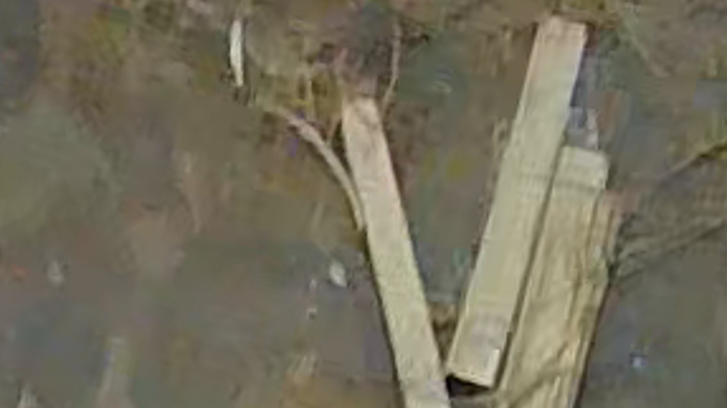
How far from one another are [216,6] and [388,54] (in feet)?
0.33

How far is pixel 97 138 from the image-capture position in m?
0.76

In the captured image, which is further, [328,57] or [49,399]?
[328,57]

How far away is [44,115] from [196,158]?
0.277ft

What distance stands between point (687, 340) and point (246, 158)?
0.25 meters

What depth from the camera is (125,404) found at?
68.5 centimetres

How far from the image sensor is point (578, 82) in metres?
0.78

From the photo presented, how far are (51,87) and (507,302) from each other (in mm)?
269

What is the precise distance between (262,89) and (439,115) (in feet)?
0.32

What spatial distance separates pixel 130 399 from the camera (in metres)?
0.69

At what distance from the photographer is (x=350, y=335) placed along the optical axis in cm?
70.2

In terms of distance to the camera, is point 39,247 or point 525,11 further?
point 525,11

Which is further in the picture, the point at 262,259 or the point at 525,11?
the point at 525,11

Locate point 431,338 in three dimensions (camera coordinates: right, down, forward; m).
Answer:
(0.034, 0.066, 0.702)

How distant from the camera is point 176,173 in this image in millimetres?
747

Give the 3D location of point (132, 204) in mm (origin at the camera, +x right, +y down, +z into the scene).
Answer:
(-118, 0, 737)

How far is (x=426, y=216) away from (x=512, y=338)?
8.0 centimetres

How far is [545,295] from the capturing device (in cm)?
71.2

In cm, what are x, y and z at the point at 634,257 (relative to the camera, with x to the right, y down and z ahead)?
(13.9, 2.7, 72.5)

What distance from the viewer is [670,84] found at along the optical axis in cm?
77.6

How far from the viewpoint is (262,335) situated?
703 millimetres
